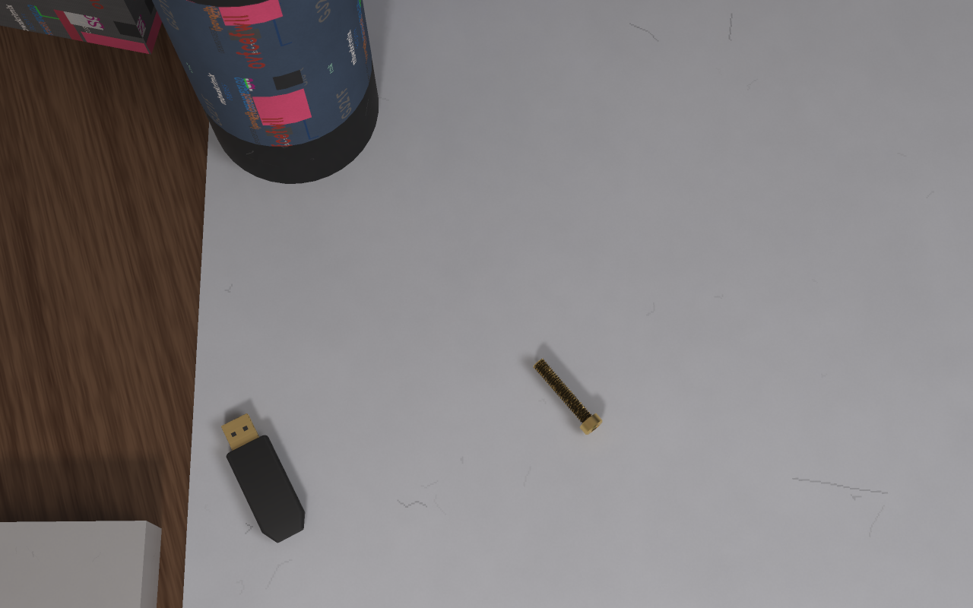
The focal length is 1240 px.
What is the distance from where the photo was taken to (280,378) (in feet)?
1.728

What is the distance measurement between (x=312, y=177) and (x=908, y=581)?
304 mm

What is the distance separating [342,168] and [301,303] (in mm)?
65

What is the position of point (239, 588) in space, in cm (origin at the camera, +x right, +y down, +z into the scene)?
(-10.0, 11.5, 50.1)

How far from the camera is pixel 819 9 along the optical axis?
58.2 centimetres

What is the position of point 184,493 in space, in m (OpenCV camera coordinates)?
(-0.125, 0.078, 0.513)

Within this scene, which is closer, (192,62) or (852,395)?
(192,62)

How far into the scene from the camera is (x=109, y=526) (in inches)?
19.05

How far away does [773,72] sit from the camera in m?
0.572

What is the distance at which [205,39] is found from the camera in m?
0.434

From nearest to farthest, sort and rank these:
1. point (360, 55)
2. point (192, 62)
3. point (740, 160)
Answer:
point (192, 62) → point (360, 55) → point (740, 160)

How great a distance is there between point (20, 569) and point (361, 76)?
0.236 meters

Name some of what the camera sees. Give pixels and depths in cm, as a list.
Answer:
- bolt [568, 397]: 51.8 cm

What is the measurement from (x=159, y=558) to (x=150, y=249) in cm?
13.4

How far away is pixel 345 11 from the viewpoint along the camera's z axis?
0.454 metres

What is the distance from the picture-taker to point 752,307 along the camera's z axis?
0.538 m

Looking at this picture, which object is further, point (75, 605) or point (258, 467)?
point (258, 467)

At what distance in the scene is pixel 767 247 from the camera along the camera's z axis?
21.50 inches
